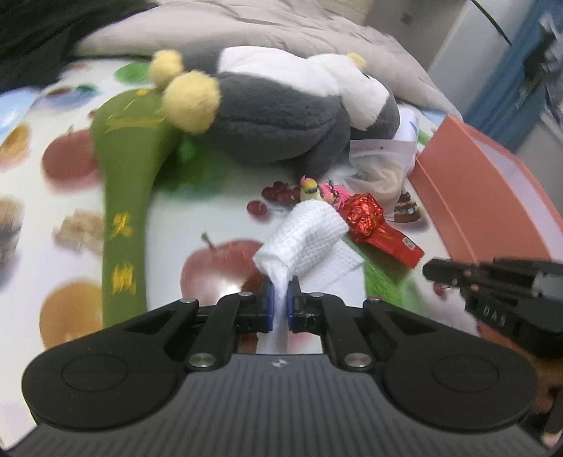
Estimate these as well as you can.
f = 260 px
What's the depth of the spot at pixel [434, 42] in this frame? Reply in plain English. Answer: That's 53.0 inches.
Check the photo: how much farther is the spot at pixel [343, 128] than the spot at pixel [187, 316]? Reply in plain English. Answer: Roughly 7.4 inches.
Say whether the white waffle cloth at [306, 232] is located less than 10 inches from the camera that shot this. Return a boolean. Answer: true
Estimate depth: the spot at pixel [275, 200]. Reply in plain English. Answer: About 10.0 inches.
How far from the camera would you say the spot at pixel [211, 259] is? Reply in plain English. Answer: I'd estimate 7.7 inches.
